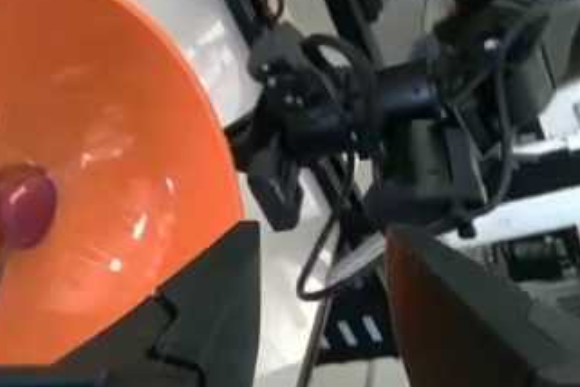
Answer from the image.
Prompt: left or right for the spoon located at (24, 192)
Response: left

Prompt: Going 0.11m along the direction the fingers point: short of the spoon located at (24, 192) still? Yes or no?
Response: yes

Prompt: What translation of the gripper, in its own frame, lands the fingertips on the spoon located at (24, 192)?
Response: left 0.141m, then down 0.072m, then forward 0.182m

